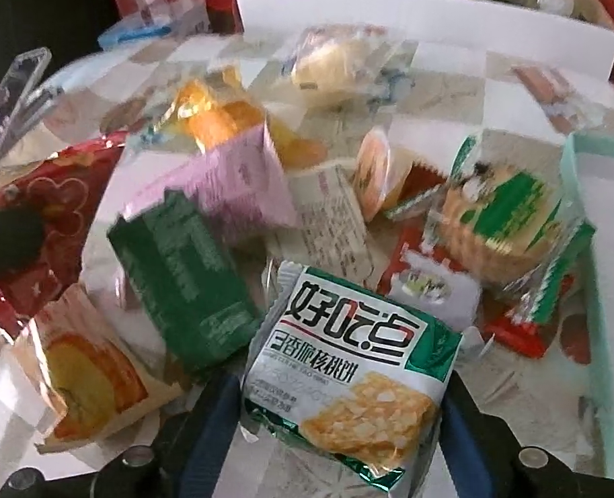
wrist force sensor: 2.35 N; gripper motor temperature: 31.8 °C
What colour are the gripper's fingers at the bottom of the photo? The gripper's fingers are black.
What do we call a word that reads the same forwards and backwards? A word that reads the same both ways is called a palindrome.
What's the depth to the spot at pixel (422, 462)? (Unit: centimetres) 9.7
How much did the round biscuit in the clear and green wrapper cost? Can't tell from the photo.
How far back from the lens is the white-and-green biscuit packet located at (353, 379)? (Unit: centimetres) 11.0
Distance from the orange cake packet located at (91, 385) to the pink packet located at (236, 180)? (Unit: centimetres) 10.7
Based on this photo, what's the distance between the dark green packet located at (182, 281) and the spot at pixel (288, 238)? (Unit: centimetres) 5.7
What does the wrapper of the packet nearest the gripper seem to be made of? It seems to be made of thin, shiny plastic film.
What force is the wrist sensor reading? The wrist force sensor reads 2.35 N.
